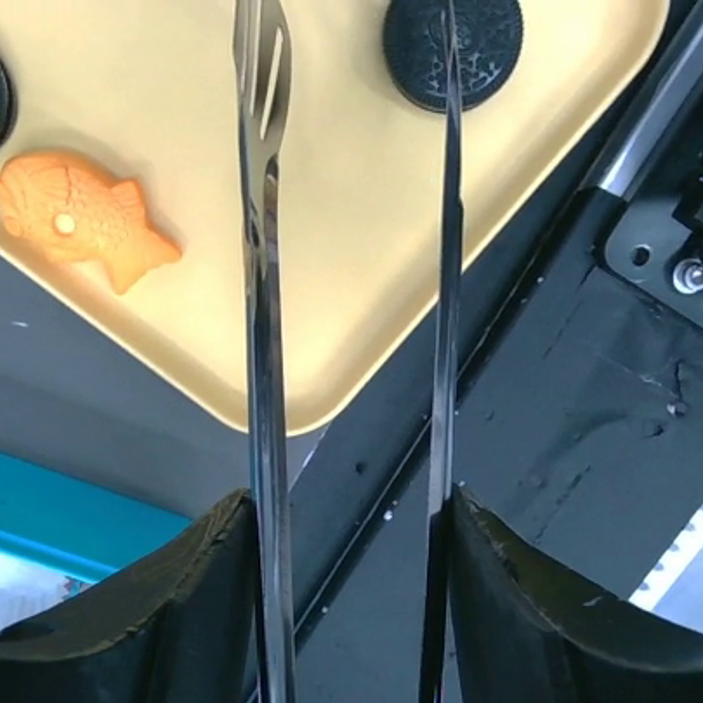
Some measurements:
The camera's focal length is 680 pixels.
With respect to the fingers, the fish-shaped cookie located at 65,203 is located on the left.
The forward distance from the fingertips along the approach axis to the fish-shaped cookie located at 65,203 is 117 millimetres.
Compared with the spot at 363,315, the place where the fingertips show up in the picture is lower.
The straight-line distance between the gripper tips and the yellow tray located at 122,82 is 174 millimetres.
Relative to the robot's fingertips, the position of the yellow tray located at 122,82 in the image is higher.
